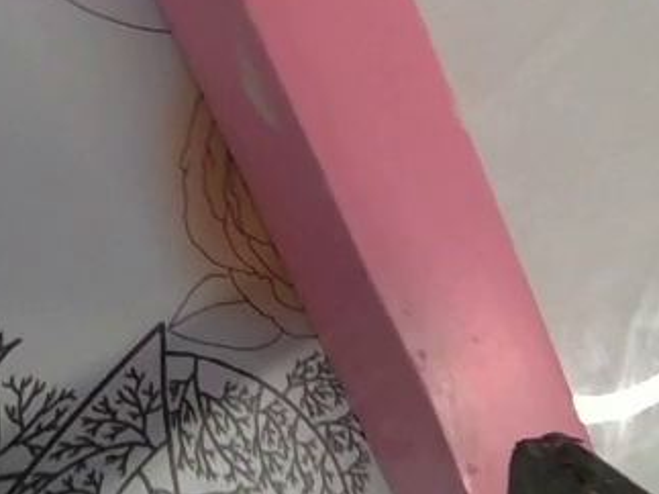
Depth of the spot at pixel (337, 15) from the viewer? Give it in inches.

Looks like 4.0 inches.

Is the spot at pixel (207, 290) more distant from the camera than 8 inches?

no

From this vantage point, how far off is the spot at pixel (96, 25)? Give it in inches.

Its depth is about 3.9 inches.

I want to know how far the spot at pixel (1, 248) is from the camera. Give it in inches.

Around 3.8 inches.

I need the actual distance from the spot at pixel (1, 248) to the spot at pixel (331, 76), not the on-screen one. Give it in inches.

Approximately 1.7 inches.

